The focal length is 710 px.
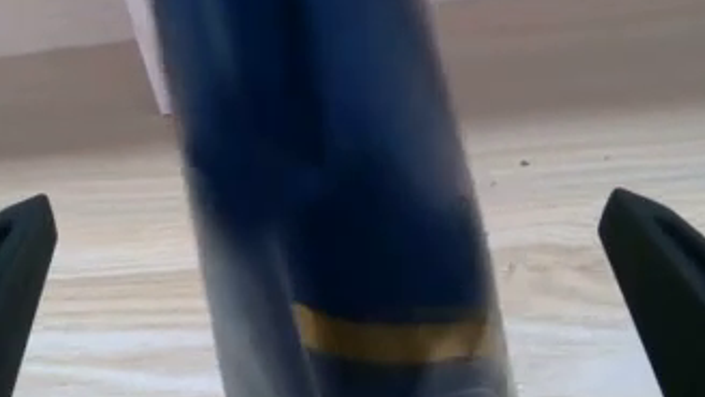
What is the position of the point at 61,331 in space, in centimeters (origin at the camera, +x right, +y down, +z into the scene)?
(-10.3, 4.7, 23.5)

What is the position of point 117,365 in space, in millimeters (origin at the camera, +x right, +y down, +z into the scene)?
(-77, 55, 219)

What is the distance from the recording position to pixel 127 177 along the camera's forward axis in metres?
0.306

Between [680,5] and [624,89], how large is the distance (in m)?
0.077

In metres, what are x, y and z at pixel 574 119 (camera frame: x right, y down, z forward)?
(0.085, -0.030, 0.287)

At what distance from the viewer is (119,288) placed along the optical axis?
24.8 cm

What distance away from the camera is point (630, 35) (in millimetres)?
331

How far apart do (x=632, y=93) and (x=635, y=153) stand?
41 mm

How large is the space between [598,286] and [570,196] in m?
0.043

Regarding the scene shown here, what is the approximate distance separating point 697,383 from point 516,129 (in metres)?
0.196

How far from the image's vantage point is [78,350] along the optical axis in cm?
22.7

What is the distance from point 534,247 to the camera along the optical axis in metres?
0.235

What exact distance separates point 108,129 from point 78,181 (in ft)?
0.149

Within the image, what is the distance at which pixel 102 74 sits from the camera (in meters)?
0.403

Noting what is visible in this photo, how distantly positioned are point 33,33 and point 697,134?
38.3 centimetres

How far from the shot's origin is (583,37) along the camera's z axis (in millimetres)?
336

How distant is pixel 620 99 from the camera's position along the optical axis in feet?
0.961

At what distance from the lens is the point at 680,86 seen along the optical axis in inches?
11.60
